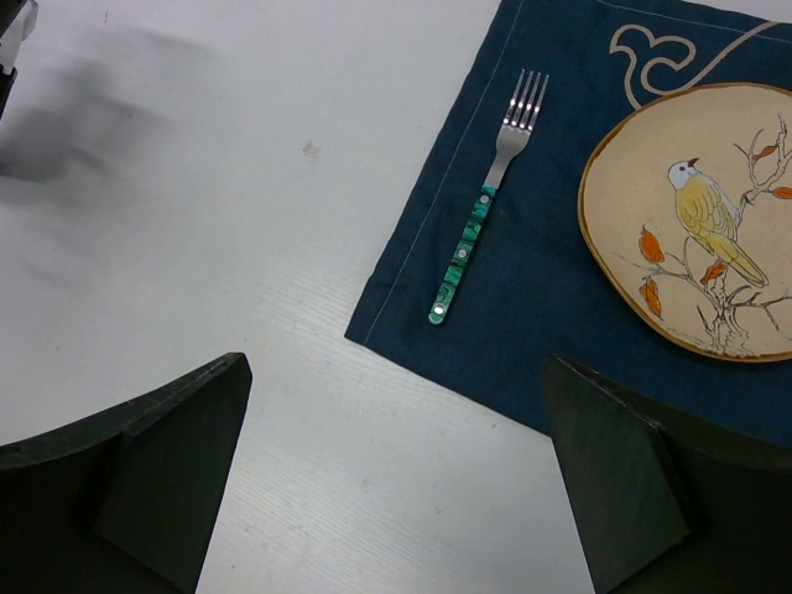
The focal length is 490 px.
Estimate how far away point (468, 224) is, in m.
0.368
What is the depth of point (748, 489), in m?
0.060
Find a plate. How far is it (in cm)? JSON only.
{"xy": [686, 194], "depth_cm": 34.6}
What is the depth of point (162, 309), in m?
0.404
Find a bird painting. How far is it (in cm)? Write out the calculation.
Position in the image: (708, 213)
Edges: (669, 169), (767, 284)
Size in pixels = sqrt((767 - 669)^2 + (284 - 169)^2) = 151 px
Physical size: about 10.2 cm
Distance = focal length * physical size / size in pixels = 490 * 10.2 / 151 = 33.1 cm
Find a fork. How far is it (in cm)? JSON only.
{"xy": [521, 116], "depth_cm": 39.1}
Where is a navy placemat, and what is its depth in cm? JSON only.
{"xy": [535, 297], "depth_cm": 35.2}
